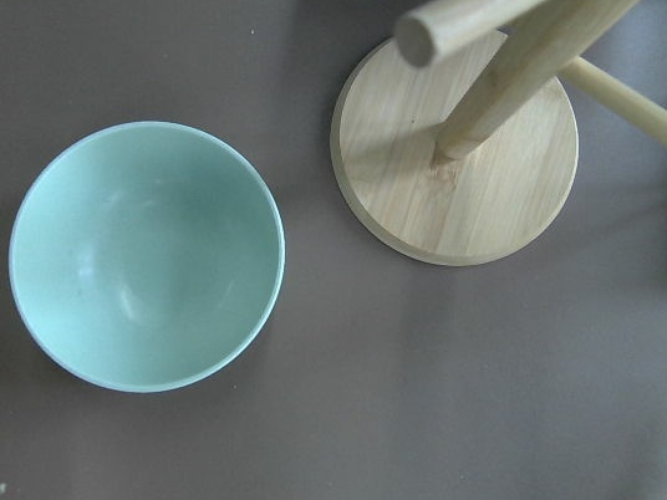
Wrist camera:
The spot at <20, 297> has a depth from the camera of 28 cm.
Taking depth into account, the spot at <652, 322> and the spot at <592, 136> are 12 cm apart.
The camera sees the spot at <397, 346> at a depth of 34 cm.
